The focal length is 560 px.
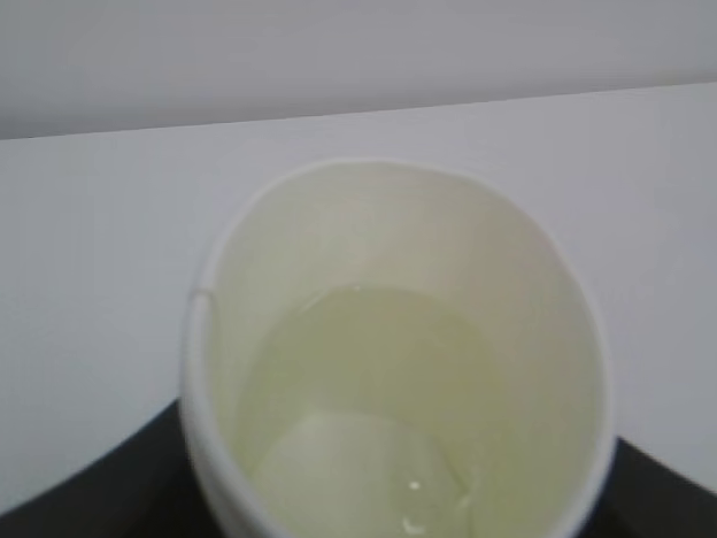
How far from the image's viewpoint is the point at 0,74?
35.6 cm

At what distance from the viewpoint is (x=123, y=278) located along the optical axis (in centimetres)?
27.6

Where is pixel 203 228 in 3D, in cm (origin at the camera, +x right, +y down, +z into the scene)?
(-8.5, -2.3, 31.1)

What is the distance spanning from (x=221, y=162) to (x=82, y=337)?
15.9cm

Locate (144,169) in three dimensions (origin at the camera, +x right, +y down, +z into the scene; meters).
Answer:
(-0.134, -0.062, 0.354)

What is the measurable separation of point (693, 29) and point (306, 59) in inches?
14.35

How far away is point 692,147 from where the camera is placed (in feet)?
1.447

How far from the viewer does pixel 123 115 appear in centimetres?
40.1

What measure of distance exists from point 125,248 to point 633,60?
471 millimetres

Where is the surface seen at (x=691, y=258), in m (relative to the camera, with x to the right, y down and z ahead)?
(0.191, -0.006, 0.327)

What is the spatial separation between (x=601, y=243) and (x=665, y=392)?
108 mm

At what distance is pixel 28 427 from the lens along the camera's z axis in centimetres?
21.1

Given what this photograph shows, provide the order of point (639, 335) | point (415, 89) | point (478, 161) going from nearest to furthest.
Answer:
point (639, 335), point (478, 161), point (415, 89)

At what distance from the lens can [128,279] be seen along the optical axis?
0.275 m

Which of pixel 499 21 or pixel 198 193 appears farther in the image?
pixel 499 21

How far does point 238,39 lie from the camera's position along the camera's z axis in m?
0.388

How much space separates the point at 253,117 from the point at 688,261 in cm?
31.4

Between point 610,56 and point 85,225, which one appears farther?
point 610,56

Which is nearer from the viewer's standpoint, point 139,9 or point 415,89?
point 139,9

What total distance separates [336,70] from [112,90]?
16.0 cm

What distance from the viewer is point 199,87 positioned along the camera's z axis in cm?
40.5

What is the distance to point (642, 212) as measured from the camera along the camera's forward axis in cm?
36.2

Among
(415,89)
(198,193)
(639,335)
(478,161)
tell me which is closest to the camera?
(639,335)
